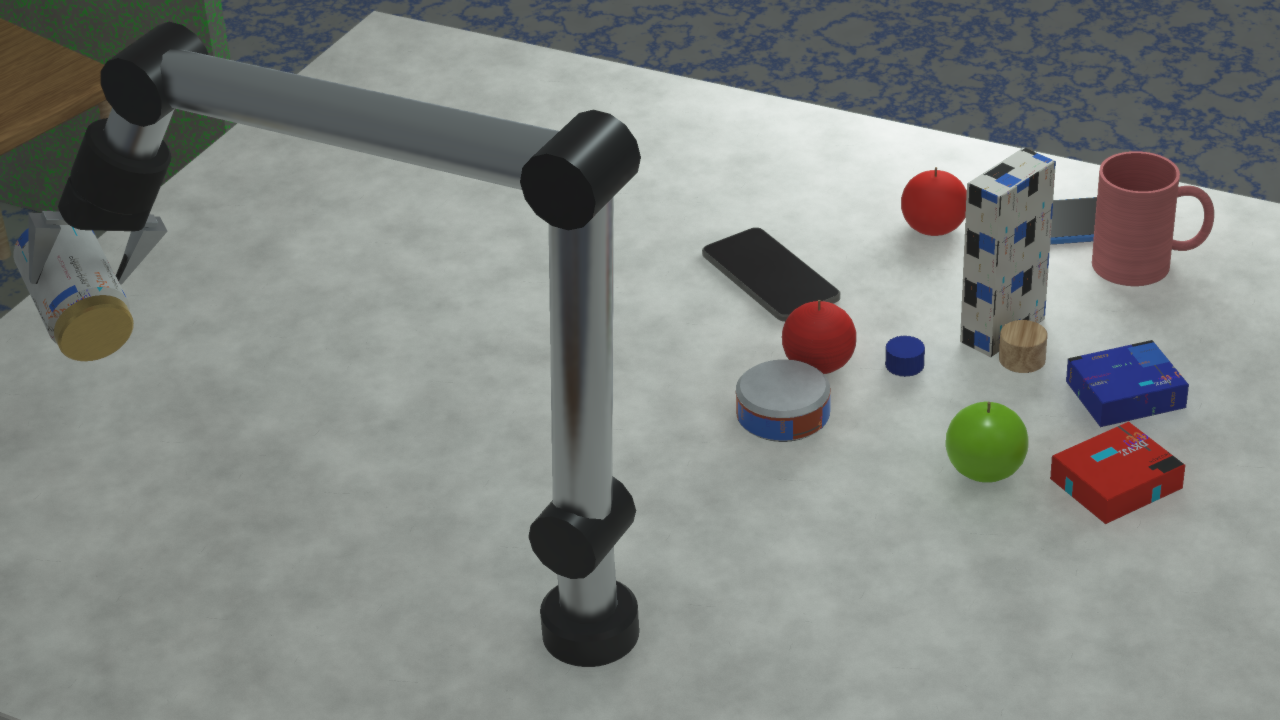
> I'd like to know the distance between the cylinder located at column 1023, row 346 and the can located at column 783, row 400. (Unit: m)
0.24 meters.
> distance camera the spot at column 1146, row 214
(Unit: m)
2.25 meters.
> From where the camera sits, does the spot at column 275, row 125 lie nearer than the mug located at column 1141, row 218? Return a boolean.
True
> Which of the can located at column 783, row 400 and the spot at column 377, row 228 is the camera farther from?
The spot at column 377, row 228.
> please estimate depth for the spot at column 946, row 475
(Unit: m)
2.08 meters.
